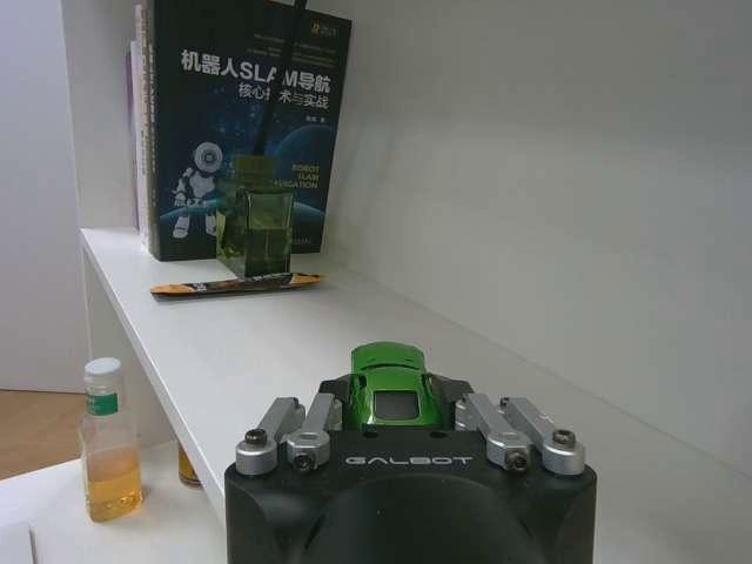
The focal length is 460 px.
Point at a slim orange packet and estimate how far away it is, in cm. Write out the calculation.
Position in the image: (236, 286)
Endpoints: (152, 293), (318, 279)
Apparent span = sqrt((318 - 152)^2 + (293 - 279)^2) = 167 px
True span ≈ 14.6 cm
Depth = focal length * true span / apparent span = 460 * 14.6 / 167 = 40.2 cm
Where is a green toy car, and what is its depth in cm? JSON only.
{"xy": [397, 385], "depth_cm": 18.8}
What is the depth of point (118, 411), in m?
0.551
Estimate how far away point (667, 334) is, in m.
0.267
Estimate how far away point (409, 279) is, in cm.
44.9
